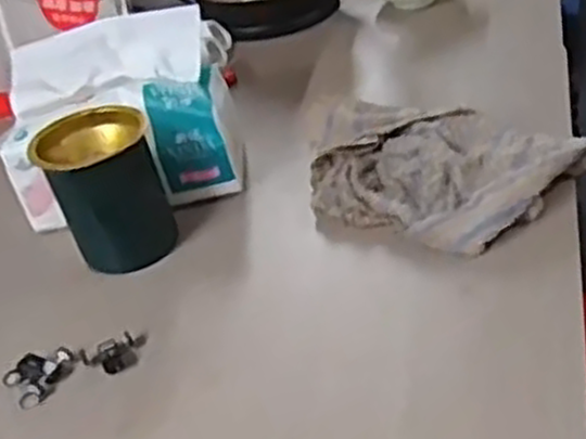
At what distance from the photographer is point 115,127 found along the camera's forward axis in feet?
2.045

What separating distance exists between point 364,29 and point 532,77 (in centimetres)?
23.3

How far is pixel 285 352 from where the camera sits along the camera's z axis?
530 millimetres

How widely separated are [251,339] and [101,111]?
203mm

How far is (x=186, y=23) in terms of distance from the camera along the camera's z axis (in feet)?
2.298

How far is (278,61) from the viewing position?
2.857ft

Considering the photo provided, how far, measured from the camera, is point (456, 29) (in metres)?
0.848

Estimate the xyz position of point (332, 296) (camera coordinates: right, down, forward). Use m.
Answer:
(0.030, 0.051, 0.562)

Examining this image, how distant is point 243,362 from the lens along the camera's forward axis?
0.534 metres

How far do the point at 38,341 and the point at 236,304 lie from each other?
12.8cm

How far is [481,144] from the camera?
602 millimetres

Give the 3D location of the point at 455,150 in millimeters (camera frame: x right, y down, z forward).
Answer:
(124, -52, 601)

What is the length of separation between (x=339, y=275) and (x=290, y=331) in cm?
5.7

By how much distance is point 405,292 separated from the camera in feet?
1.797

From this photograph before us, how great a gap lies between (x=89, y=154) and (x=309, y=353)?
0.225 metres

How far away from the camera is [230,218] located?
26.23 inches

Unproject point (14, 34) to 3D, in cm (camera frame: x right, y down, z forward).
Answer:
(-25.1, -17.6, 83.0)
